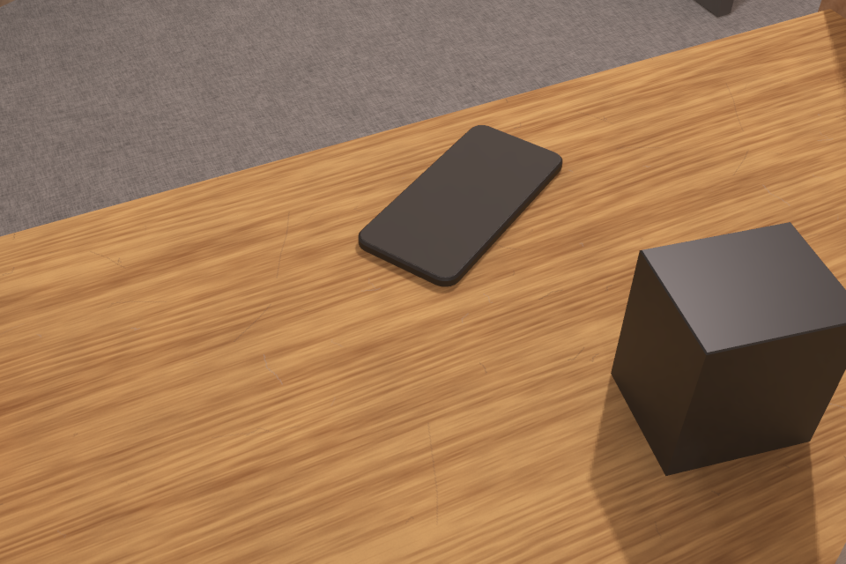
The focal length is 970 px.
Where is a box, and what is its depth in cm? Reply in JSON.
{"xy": [730, 345], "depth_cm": 44.1}
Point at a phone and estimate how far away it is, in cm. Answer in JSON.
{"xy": [460, 205], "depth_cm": 64.5}
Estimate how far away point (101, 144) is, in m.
1.685
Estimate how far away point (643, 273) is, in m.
0.486
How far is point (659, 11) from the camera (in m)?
2.033
